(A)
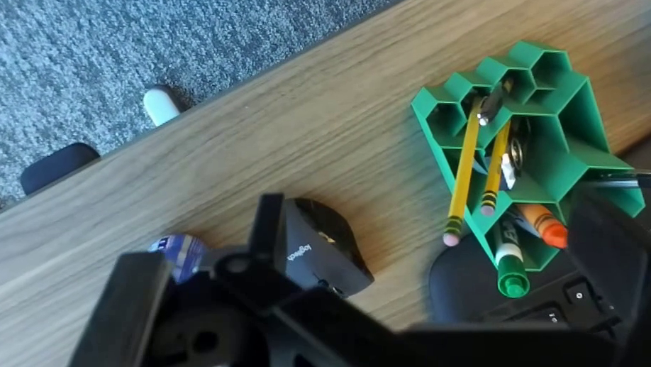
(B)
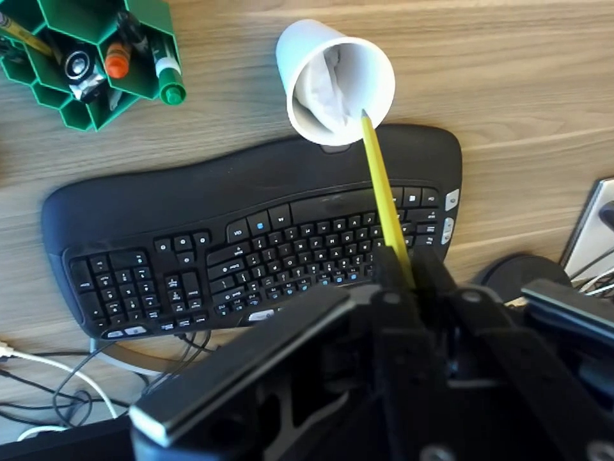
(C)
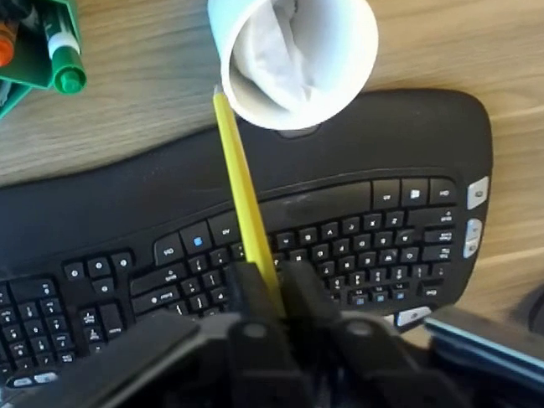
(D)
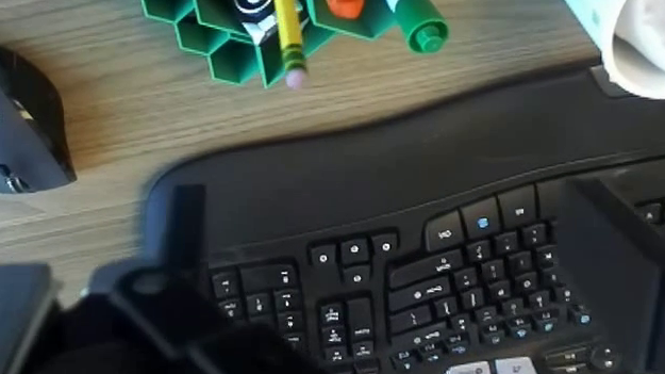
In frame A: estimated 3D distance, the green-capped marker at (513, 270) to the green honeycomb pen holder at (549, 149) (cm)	9
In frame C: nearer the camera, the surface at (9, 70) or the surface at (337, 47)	surface at (9, 70)
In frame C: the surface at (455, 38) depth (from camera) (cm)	51
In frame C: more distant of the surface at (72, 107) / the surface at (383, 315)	surface at (383, 315)
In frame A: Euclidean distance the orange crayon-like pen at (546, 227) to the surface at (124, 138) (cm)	105
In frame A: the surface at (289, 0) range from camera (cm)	107
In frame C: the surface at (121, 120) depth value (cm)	46
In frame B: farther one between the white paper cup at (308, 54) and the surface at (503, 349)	white paper cup at (308, 54)
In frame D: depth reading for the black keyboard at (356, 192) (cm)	50
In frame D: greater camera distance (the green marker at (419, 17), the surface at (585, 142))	surface at (585, 142)
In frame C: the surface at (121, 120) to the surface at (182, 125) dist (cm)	5
